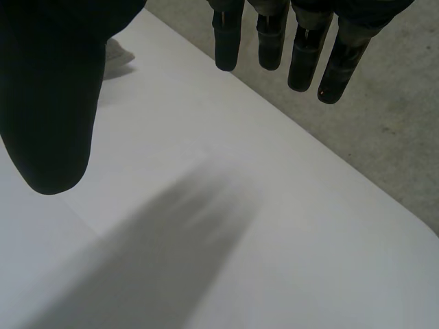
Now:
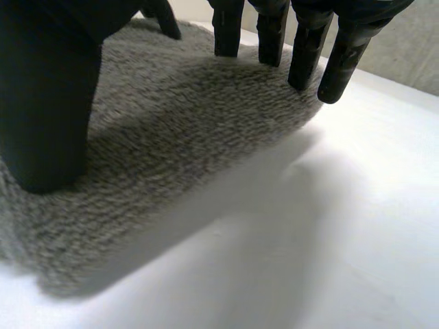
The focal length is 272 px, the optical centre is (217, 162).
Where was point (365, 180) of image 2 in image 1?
[107, 136]
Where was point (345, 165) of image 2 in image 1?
[99, 125]
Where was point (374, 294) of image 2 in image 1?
[61, 197]
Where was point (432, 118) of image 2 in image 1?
[211, 96]
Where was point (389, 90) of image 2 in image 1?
[200, 69]
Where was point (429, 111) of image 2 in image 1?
[216, 90]
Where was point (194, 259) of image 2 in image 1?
out of view
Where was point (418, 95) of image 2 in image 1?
[222, 76]
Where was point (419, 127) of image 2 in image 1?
[192, 102]
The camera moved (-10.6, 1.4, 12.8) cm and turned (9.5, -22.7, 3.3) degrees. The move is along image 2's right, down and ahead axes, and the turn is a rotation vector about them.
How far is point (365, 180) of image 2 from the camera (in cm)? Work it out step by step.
In image 1: (107, 136)
Lens distortion: small
Corrected for the turn = (107, 136) rotated by (-9.5, 22.7, -3.3) degrees = (220, 185)
Parallax in x = 220 - 365 = -145 px
Pixels from centre = 220 - 217 = 3 px
Depth = (focal length * move right - pixels from centre * move ahead) / parallax = (272 * (-10.6) - 3 * 12.8) / (-145) = (-2883.2 - 38.4) / (-145) = -2921.6 / (-145) = 20.1 cm
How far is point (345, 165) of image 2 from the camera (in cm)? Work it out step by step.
In image 1: (99, 125)
Lens distortion: small
Corrected for the turn = (99, 125) rotated by (-9.5, 22.7, -3.3) degrees = (213, 175)
Parallax in x = 213 - 345 = -132 px
Pixels from centre = 213 - 217 = -4 px
Depth = (focal length * move right - pixels from centre * move ahead) / parallax = (272 * (-10.6) - (-4) * 12.8) / (-132) = (-2883.2 - (-51.2)) / (-132) = -2832 / (-132) = 21.5 cm
